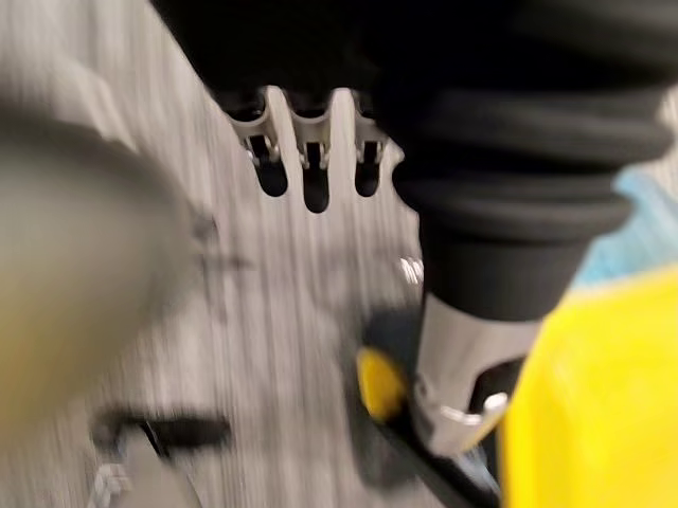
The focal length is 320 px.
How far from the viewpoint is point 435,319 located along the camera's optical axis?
12.2 centimetres

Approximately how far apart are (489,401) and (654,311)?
0.243 meters

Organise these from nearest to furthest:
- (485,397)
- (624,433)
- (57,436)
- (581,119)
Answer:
(581,119) → (485,397) → (624,433) → (57,436)

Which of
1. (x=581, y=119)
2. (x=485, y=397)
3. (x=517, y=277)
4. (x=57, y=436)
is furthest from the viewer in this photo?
(x=57, y=436)

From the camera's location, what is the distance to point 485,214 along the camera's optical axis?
8.5 cm

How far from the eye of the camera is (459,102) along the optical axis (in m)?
0.060

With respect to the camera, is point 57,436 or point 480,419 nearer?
point 480,419

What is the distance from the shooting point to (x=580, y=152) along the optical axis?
0.240 ft

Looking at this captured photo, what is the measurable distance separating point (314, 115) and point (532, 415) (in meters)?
0.272

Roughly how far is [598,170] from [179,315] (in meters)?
0.639

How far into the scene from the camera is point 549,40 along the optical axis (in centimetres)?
5.9

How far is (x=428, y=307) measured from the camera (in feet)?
0.406

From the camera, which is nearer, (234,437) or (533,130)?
(533,130)

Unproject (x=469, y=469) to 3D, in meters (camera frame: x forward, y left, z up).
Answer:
(0.360, -0.136, -0.231)

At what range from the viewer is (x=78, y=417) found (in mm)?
517

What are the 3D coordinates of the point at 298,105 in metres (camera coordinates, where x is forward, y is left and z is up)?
(0.124, 0.019, 0.061)

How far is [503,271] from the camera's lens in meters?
0.097

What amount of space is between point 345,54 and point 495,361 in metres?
0.113

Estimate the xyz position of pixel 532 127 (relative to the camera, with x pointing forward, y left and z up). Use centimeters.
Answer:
(7.0, -4.0, 3.0)

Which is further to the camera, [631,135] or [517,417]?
[517,417]

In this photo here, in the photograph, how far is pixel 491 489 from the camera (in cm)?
32.5

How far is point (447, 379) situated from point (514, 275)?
6.0 centimetres
